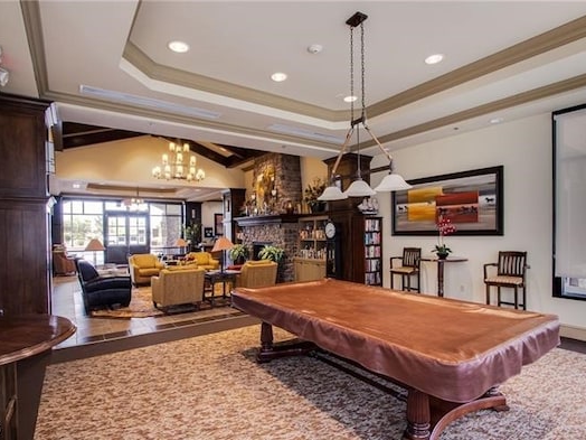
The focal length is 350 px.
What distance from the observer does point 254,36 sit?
3.48 m

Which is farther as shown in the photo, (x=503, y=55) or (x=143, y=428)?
(x=503, y=55)

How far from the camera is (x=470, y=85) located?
417 centimetres

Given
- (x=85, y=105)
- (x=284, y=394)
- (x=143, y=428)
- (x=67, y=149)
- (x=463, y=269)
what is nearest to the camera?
(x=143, y=428)

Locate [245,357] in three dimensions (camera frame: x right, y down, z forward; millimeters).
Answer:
(-539, 1568, 4031)

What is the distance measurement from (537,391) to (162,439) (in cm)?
313

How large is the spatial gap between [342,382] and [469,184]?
4006 millimetres

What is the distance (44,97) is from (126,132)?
18.9 feet

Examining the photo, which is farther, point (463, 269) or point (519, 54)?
point (463, 269)

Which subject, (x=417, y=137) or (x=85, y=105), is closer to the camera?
(x=85, y=105)

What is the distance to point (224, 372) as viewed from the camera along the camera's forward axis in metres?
3.62

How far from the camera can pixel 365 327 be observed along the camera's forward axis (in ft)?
7.59

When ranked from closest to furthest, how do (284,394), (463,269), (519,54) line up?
(284,394) → (519,54) → (463,269)

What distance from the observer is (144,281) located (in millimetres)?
9746

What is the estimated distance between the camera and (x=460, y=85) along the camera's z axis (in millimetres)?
4276

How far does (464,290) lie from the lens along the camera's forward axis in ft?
19.1

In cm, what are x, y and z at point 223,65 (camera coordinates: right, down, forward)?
(-81, -180, 412)

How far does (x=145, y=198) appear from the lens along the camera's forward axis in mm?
14520

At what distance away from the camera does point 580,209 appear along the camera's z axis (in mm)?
4382

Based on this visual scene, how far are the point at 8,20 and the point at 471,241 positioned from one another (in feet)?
20.2

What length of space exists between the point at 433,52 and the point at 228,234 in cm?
957

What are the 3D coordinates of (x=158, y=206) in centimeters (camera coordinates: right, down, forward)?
(-595, -60, 1572)

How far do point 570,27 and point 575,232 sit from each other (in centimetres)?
251
